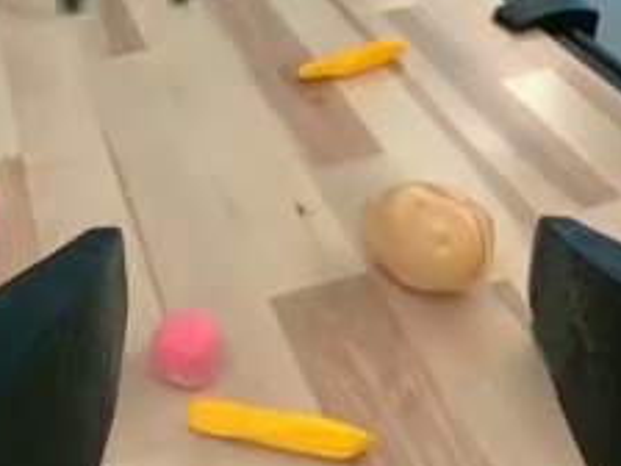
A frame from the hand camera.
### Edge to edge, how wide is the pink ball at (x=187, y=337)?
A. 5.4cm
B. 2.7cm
B.

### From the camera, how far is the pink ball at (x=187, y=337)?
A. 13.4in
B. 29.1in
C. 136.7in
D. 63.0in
A.

